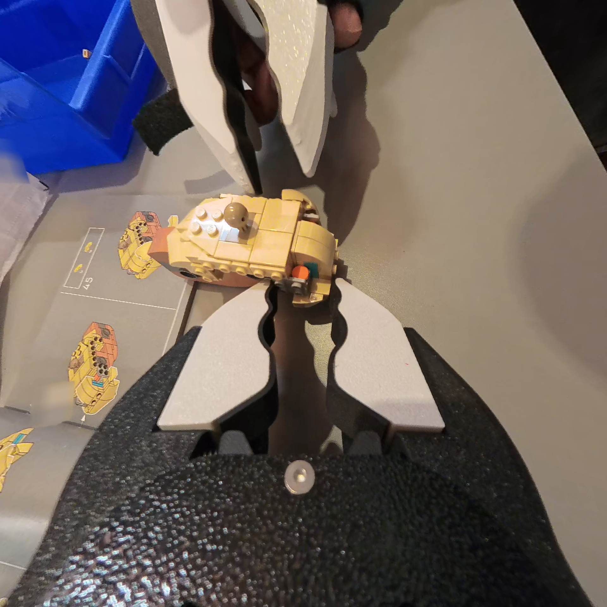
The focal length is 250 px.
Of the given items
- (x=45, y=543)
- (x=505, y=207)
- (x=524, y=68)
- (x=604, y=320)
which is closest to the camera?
(x=45, y=543)

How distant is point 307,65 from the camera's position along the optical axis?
0.100 meters

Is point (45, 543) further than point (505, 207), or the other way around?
point (505, 207)

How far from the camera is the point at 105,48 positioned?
0.205 metres

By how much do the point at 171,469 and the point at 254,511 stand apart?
0.021 metres

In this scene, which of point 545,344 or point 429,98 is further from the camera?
point 429,98

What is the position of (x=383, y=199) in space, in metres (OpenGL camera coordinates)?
(0.052, 0.067, -0.164)

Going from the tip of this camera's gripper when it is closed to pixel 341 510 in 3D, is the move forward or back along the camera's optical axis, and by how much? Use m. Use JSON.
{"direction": "back", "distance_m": 0.098}

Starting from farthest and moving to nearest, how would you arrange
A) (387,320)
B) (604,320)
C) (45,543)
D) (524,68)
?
(524,68) > (604,320) > (387,320) > (45,543)

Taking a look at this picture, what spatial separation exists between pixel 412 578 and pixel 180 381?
0.065m

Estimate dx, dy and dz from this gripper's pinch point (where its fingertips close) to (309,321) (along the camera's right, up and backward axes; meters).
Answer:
(0.004, -0.022, -0.010)

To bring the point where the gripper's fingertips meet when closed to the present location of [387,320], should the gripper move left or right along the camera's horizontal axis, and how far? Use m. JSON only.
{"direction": "right", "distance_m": 0.033}

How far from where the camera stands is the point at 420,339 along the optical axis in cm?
8.8

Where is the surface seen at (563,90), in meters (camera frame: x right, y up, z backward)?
(0.168, 0.138, -0.165)

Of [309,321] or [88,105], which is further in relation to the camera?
[88,105]

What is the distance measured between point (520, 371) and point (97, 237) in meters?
0.307

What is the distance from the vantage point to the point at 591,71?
0.517 ft

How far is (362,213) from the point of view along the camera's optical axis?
6.51 inches

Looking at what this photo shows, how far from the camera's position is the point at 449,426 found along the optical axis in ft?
0.203

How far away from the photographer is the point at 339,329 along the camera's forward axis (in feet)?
0.323

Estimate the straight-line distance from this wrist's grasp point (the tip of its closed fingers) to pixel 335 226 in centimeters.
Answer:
5.2

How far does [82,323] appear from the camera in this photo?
192 millimetres

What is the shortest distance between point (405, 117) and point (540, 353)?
0.170 metres

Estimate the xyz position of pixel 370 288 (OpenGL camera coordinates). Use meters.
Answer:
(0.039, 0.009, -0.150)

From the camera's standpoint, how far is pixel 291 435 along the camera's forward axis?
136mm

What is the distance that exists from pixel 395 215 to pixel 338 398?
0.130 m
